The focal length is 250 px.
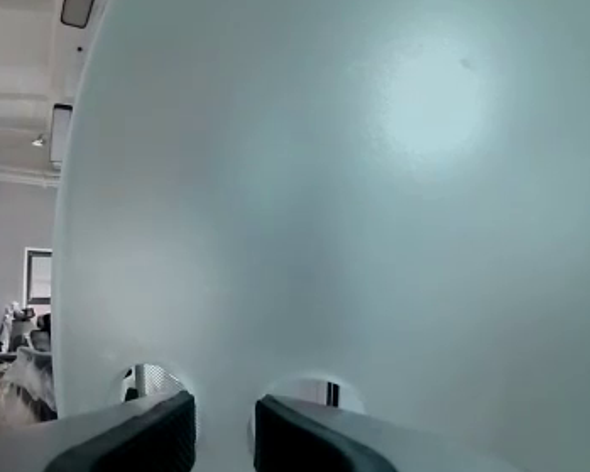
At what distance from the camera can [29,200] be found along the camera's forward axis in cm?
284.6

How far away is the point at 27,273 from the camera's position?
2.774 m

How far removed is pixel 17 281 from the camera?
2.506m

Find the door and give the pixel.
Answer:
(420, 173)

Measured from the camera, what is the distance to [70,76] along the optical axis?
2154 millimetres

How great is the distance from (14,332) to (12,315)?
318 mm

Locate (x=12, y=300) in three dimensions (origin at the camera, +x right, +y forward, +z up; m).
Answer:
(-4.395, 2.374, -0.929)

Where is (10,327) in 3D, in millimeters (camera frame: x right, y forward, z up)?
(-3905, 2005, -1219)

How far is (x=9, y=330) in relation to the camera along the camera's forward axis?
1978mm

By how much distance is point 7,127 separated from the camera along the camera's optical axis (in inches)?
89.24

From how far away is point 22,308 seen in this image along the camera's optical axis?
247.6 cm

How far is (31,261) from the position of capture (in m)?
2.867

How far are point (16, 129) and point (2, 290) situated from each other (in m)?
2.649
